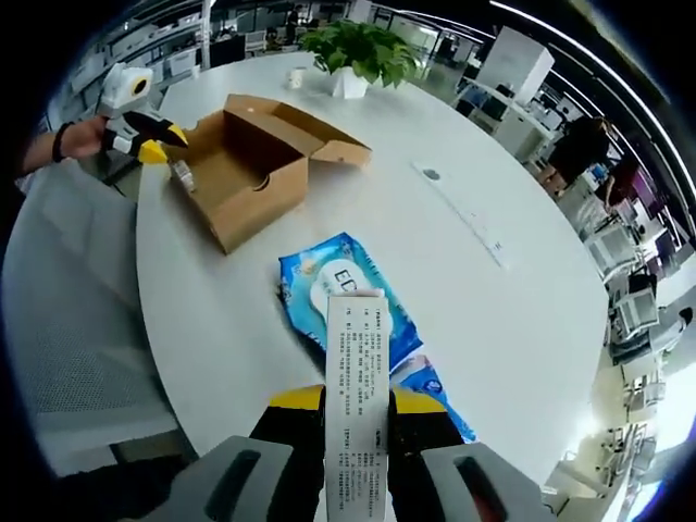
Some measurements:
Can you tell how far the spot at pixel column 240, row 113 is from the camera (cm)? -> Estimated at 33.1 cm.
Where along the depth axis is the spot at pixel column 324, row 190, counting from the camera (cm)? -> I'd say 37.0 cm.
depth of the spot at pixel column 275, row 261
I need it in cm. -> The depth is 29.8 cm.
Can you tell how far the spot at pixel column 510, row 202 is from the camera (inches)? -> Somewhere near 19.7 in.
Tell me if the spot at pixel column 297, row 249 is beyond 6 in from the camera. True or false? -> true
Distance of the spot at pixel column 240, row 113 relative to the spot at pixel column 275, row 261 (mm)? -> Somewhere around 339 mm.
